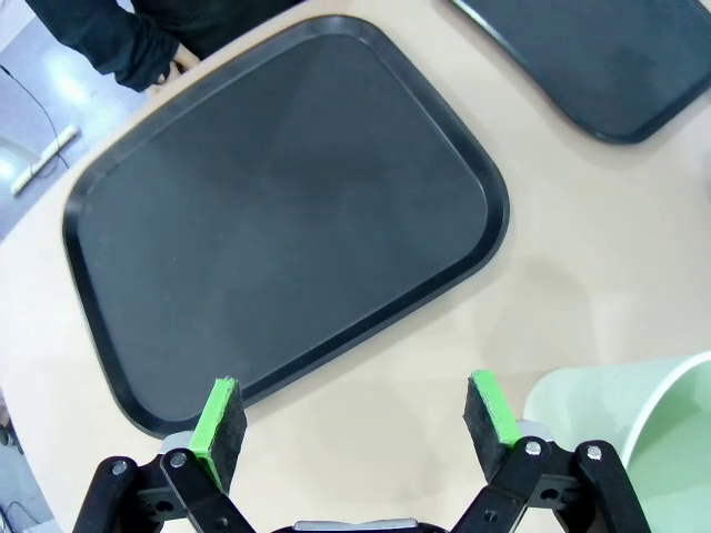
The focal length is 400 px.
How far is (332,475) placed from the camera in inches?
10.48

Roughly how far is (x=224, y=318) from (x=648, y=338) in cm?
33.1

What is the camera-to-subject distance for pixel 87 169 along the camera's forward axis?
1.043 feet

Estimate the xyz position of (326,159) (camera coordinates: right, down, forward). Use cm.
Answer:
(-2.3, -8.8, 30.3)

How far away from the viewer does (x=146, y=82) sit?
1.424 feet

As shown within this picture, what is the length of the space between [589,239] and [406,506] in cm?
24.3

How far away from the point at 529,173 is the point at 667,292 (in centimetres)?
15.3

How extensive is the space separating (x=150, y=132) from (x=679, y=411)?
453mm

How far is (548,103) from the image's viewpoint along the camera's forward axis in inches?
11.58

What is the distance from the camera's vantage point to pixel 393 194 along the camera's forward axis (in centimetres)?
29.2

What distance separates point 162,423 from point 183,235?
0.501ft

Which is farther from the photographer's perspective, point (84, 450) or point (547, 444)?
point (84, 450)

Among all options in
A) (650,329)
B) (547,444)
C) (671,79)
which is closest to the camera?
(547,444)

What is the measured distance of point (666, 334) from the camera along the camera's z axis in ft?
0.829

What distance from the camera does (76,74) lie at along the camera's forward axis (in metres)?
1.520

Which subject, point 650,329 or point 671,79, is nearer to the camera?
point 650,329

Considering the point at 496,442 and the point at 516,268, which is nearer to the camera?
the point at 496,442

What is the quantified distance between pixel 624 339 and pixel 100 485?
32.5cm

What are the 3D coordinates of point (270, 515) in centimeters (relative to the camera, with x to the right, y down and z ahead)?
(-6.5, 18.6, 26.5)

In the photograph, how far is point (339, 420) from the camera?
10.75 inches

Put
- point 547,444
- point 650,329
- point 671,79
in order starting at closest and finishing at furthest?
point 547,444 → point 650,329 → point 671,79

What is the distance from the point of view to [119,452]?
0.286m

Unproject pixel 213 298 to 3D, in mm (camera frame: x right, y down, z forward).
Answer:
(-109, 19, 294)
